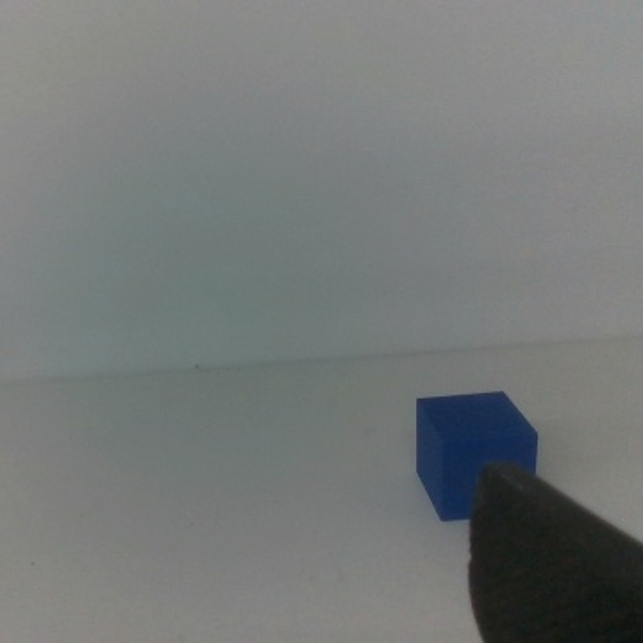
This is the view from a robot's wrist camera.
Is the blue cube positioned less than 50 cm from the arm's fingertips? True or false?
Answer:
true
